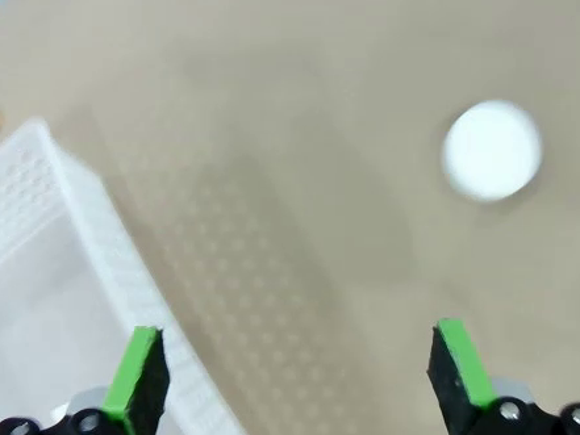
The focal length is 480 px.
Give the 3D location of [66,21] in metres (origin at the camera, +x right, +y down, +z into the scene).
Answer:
(-0.163, -0.140, 0.298)

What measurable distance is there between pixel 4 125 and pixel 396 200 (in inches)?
10.72

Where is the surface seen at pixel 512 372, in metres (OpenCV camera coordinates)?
(0.127, 0.090, 0.243)

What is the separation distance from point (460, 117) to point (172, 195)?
17.5 cm

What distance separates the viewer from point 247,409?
0.841ft

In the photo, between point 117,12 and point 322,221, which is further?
point 117,12

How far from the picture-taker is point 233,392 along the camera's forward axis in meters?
0.259

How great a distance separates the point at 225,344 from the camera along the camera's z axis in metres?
0.262

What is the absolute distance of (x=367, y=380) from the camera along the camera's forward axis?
0.252 m

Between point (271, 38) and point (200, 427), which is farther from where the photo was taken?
point (271, 38)

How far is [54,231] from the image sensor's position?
0.279 meters

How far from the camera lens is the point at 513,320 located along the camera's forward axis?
0.247m

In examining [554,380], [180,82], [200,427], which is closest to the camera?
[200,427]

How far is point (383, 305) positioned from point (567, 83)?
181 mm

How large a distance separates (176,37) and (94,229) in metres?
0.141

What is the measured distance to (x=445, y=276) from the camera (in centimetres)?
25.4

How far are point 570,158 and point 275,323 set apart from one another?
20.1 cm

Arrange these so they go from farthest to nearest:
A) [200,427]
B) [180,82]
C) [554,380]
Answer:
[180,82] > [554,380] > [200,427]

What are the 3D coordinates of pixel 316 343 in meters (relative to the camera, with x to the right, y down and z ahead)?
(0.014, 0.070, 0.257)

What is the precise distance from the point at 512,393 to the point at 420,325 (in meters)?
0.154

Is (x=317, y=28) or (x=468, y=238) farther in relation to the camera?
(x=317, y=28)

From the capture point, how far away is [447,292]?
9.94 inches

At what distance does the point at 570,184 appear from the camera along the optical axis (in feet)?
0.821
